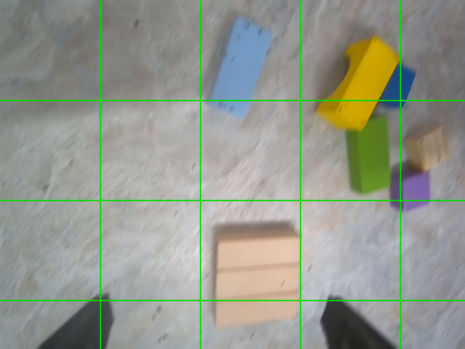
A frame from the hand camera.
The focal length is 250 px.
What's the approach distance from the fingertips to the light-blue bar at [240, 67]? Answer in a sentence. That'd be 13.1cm.
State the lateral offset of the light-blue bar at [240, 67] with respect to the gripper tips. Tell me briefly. Estimate: 1.9cm to the right.
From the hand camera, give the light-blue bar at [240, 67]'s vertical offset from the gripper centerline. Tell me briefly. 6.4cm up in the tool frame.
